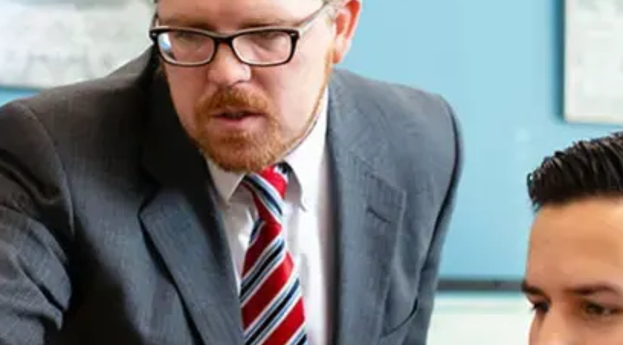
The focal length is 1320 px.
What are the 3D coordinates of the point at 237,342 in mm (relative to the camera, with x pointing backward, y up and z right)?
(-1316, -170, -74)

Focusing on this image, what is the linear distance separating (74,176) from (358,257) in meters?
0.33

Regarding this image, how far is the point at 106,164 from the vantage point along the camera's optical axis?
1330 mm

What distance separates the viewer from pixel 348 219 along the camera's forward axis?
4.70 feet

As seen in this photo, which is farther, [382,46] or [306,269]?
[382,46]

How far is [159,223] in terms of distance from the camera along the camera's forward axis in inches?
52.0

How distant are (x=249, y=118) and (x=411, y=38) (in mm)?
1419

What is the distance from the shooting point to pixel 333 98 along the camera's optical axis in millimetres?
1519

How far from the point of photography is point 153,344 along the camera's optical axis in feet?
4.19

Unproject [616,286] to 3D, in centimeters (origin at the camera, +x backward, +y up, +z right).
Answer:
(-119, -10, 27)

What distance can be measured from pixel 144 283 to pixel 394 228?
0.32 m

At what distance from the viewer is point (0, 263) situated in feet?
3.91

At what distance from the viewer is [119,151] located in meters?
1.35

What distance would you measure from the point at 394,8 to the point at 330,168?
1204 millimetres

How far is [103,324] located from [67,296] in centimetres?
5

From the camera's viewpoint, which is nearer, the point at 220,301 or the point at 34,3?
the point at 220,301

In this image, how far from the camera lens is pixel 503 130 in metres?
2.73

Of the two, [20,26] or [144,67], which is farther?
[20,26]

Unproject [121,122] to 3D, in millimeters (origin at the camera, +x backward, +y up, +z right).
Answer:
(-1374, 52, -198)

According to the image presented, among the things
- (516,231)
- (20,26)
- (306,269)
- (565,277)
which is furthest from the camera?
(516,231)

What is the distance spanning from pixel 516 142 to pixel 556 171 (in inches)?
57.5

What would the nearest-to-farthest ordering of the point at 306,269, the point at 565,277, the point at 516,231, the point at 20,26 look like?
the point at 565,277
the point at 306,269
the point at 20,26
the point at 516,231

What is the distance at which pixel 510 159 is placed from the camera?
273cm
